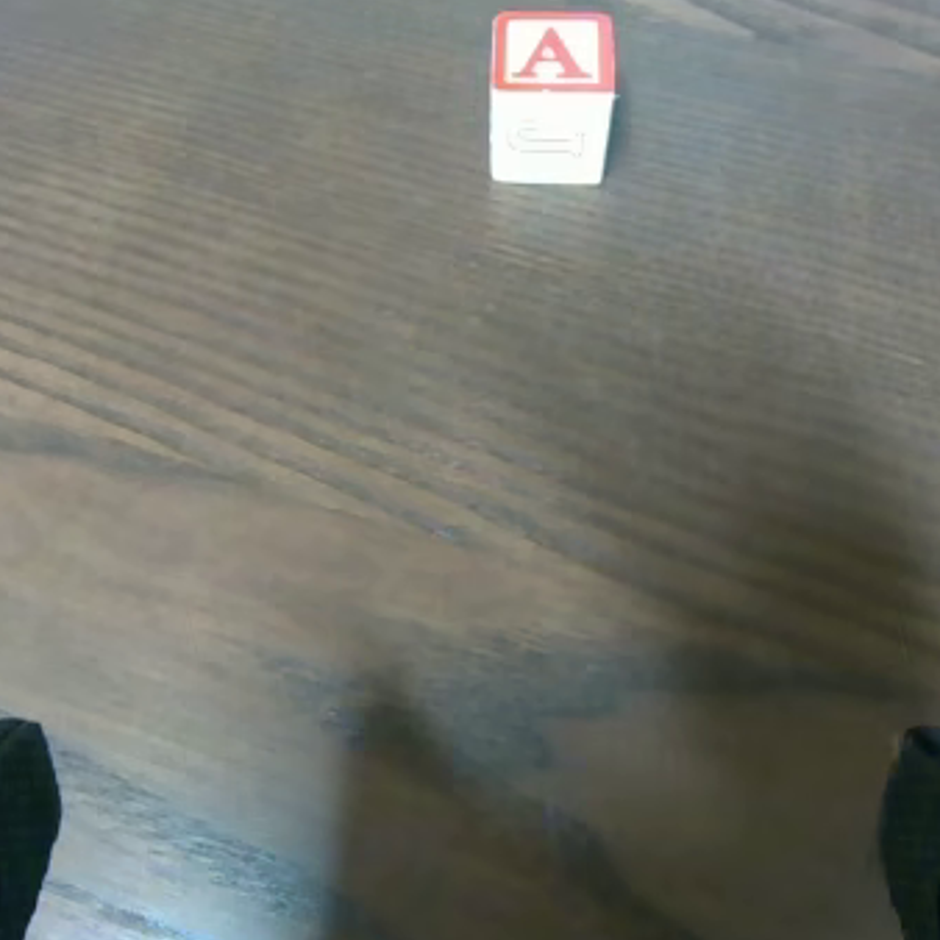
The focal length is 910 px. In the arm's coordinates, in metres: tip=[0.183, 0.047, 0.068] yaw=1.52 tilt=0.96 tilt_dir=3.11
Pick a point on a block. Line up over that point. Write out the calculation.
Block: pixel (549, 45)
Where the gripper would land: (460, 847)
Offset right in the picture ≈ 0.021 m
Offset up in the picture ≈ 0.178 m
Picture right, in the arm's axes = (cos(yaw), sin(yaw)) = (cos(1.52), sin(1.52)) = (0.051, 0.999)
Picture up, in the arm's axes = (-sin(yaw), cos(yaw)) = (-0.999, 0.051)
Move = offset right × picture right + offset up × picture up = 0.021 × (0.051, 0.999) + 0.178 × (-0.999, 0.051) = (-0.177, 0.030) m
New position = tip + move = (0.183, 0.047) + (-0.177, 0.030) = (0.006, 0.077) m
Distance to move = √((-0.177)² + 0.030²) = 0.180 m
Lined up before moving (within 0.02 m)? 0.180 ≥ 0.02, so no
